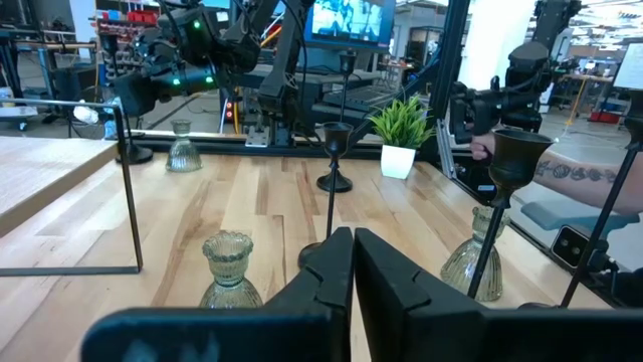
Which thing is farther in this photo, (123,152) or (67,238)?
(67,238)

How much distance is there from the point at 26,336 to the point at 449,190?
593 millimetres

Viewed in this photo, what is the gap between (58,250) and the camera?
364 mm

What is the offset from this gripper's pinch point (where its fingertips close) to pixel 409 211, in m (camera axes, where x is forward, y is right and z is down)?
(0.404, 0.124, 0.025)

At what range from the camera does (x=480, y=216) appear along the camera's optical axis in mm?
344

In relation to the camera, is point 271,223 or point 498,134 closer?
point 498,134

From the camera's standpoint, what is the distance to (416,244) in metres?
0.432

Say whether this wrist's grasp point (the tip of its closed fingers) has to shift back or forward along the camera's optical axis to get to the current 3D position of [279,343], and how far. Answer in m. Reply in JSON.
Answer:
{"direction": "back", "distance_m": 0.073}

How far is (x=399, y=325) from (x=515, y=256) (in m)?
0.400

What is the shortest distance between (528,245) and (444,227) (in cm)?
10.8

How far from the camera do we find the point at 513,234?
1.466 feet

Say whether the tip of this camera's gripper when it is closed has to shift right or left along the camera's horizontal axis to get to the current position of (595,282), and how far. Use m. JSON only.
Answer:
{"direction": "right", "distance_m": 0.291}

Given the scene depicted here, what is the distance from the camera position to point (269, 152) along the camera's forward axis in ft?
2.289

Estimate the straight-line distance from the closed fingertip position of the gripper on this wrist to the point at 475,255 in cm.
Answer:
28.8

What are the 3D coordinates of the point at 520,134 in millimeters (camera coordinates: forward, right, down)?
(193, 118, -30)

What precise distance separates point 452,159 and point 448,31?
0.269 meters

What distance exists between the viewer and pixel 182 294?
1.058ft

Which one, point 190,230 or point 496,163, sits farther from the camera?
point 190,230

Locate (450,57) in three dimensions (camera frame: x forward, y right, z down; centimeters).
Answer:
(70.1, 27.3, -27.3)

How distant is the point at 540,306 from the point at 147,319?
386mm

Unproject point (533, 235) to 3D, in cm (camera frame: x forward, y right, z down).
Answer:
(43.8, 28.4, 7.0)

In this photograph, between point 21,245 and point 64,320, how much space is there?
15.1 centimetres

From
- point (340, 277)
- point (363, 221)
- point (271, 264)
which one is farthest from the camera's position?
point (363, 221)

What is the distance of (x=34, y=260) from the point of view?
347 mm

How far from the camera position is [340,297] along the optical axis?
2.43 inches

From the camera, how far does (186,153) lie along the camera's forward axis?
0.595 m

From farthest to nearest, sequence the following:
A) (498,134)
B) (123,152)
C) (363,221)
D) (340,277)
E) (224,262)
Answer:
(363,221) → (123,152) → (224,262) → (498,134) → (340,277)
